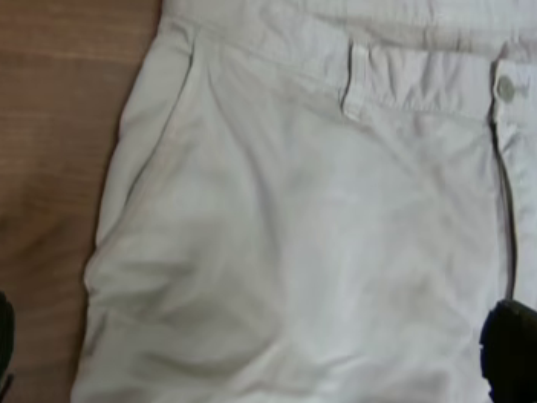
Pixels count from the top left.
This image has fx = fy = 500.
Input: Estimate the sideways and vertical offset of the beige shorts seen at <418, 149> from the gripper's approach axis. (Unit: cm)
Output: The gripper should go 10.6 centimeters to the right and 7.0 centimeters down.
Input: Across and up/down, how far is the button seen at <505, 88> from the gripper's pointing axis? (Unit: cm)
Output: In the gripper's frame, pointing the fingers straight at the button seen at <505, 88> calls for a shift of 16.6 centimeters to the right and 3.8 centimeters down.
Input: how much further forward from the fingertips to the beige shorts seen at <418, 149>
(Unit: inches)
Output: About 8.3 inches.
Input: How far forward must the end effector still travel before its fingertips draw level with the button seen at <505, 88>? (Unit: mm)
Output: I'd say 236 millimeters.
